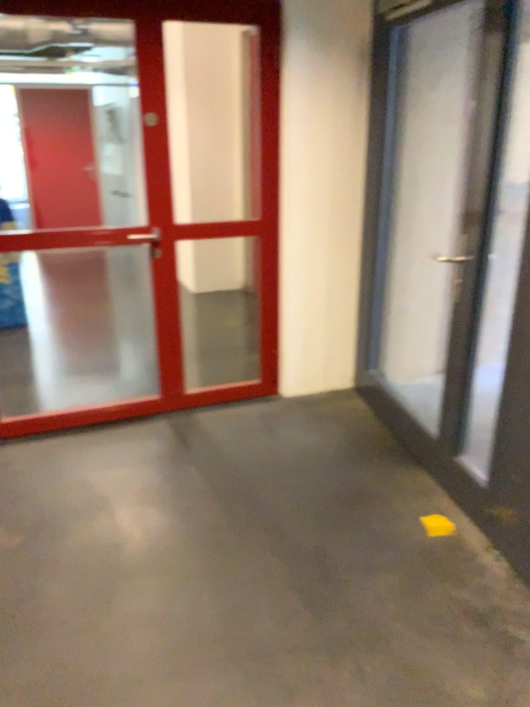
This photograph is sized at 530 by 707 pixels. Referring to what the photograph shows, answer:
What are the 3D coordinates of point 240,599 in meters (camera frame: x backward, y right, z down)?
(-2.11, -0.08, 0.90)

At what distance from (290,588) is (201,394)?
1610 millimetres

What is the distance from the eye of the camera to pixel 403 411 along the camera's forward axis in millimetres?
3203

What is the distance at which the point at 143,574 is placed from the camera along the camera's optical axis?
2.22m

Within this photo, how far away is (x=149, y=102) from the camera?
2943 millimetres

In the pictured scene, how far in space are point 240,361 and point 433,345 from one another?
137 cm

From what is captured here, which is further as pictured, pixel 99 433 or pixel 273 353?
pixel 273 353

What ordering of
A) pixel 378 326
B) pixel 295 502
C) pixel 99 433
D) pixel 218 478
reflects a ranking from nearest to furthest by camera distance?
pixel 295 502
pixel 218 478
pixel 99 433
pixel 378 326

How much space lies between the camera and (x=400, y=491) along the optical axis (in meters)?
2.71

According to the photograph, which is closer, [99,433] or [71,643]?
[71,643]

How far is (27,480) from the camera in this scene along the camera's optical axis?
2826 millimetres

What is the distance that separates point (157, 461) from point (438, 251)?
2054mm

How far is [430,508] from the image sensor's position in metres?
2.58

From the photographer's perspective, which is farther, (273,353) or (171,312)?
(273,353)

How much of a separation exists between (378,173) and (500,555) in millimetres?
2039

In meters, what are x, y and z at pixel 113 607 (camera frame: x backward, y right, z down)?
(-2.07, -0.52, 0.91)

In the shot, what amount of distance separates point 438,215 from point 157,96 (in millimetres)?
1723

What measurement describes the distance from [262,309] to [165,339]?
603mm

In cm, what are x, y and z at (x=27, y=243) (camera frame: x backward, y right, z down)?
(-284, -113, -49)

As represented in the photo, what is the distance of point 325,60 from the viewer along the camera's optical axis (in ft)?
10.2

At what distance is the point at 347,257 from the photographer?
3508mm

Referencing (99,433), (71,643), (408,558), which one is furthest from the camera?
(99,433)

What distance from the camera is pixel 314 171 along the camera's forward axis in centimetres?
329
